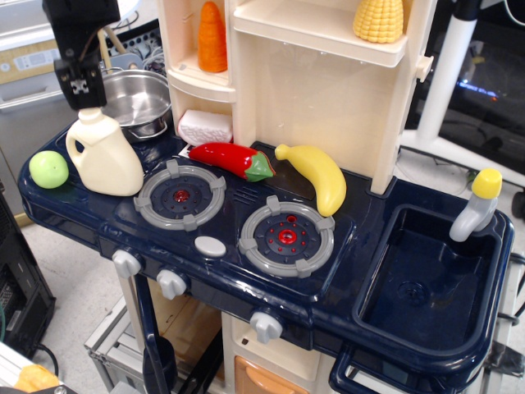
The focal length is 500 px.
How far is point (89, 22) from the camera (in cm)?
34.9
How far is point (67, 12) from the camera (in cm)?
33.9
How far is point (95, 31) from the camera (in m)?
0.346
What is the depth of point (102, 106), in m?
0.386
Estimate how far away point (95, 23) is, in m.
0.348
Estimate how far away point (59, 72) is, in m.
0.344
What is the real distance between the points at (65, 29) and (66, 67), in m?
0.026
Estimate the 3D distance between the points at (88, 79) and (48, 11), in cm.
5.0
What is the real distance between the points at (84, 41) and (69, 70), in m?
0.023
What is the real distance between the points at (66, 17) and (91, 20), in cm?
1.6
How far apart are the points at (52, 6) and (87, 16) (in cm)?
2.2
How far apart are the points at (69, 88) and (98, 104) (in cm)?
3.3
